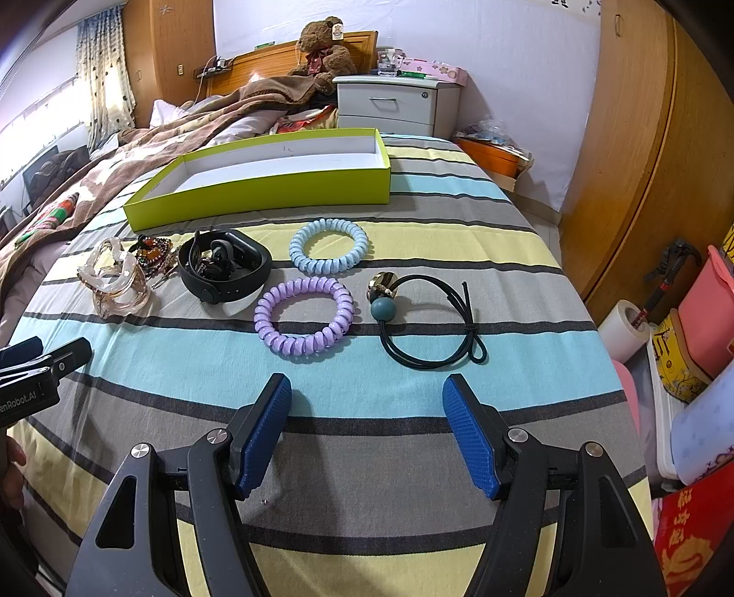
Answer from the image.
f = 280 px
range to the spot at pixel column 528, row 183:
114.3 centimeters.
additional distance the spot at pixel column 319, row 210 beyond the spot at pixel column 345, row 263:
5.3 centimeters.
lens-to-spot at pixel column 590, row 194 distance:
67.0 centimeters.
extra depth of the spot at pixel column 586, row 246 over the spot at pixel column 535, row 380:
53.0 centimeters.
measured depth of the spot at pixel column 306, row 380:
12.6 centimeters.
